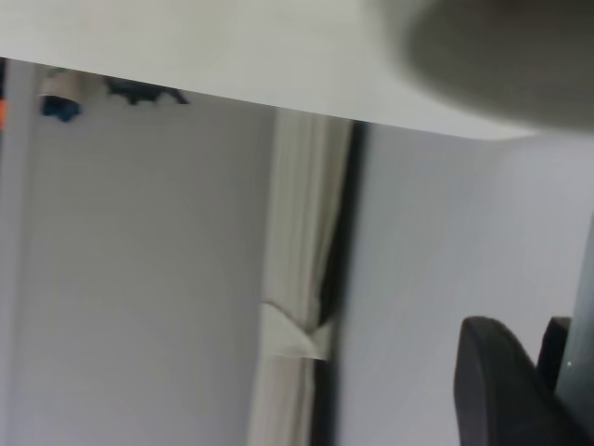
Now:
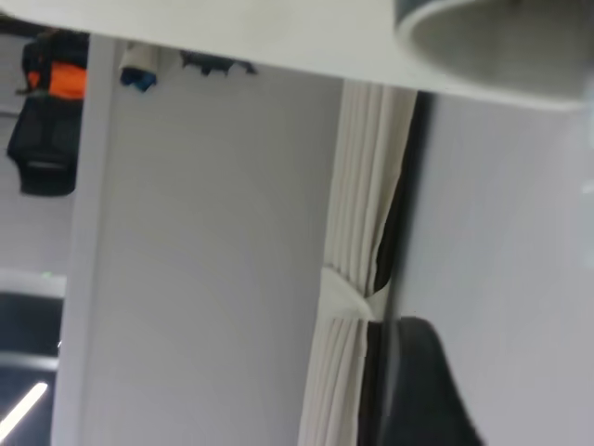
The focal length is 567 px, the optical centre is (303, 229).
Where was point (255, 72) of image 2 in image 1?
[186, 103]
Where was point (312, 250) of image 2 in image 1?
[251, 285]
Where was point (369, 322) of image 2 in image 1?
[315, 361]
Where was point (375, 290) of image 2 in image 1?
[318, 326]
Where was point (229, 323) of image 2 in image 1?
[163, 367]
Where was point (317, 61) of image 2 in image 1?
[255, 90]
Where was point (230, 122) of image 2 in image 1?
[161, 153]
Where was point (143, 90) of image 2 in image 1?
[65, 119]
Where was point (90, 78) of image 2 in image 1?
[8, 108]
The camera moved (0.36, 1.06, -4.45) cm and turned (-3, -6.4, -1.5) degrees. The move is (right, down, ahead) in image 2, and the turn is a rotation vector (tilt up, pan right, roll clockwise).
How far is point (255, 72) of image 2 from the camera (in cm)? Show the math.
Same point in image 1: (186, 103)
Lens distortion: small
Corrected for the turn = (186, 103) rotated by (3, 6.4, 1.5) degrees = (253, 72)
Parallax in x = 253 - 255 = -2 px, too small to triangulate
Depth by eye ~ 137.2 cm
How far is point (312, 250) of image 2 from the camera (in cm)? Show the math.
Same point in image 1: (251, 285)
Lens distortion: small
Corrected for the turn = (251, 285) rotated by (3, 6.4, 1.5) degrees = (314, 254)
Parallax in y = 254 - 250 = 4 px, too small to triangulate
Depth by eye ~ 144.5 cm
